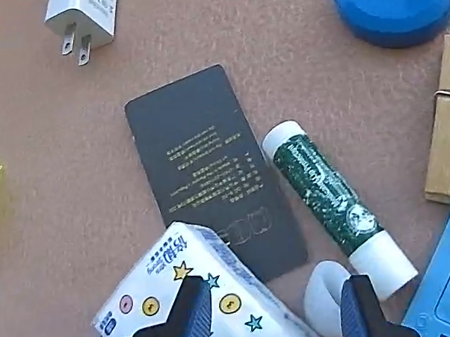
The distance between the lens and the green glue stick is one hundred fifty-six millimetres.
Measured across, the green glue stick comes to fifteen millimetres.
